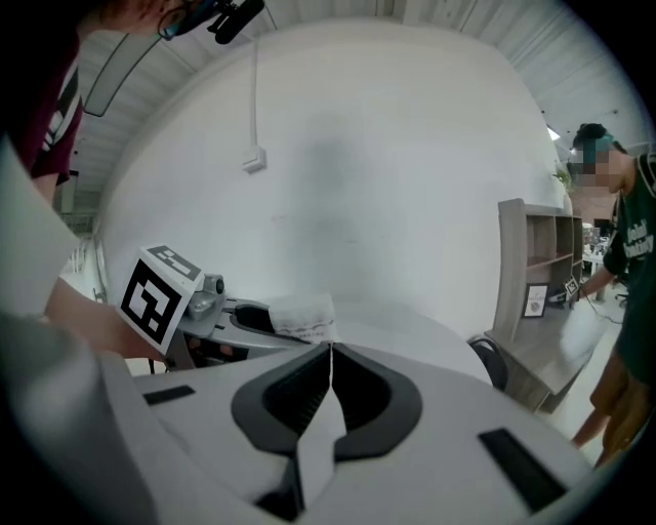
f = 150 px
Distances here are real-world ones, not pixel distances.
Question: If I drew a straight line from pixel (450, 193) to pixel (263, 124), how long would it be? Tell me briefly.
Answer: Around 82.8 cm, point to point.

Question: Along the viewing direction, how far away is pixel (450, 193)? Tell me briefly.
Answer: Close to 48.0 cm.

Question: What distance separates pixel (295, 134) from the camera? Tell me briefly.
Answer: That's 50.9 cm.

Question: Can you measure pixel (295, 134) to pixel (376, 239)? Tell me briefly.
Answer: Around 52.9 cm, point to point.

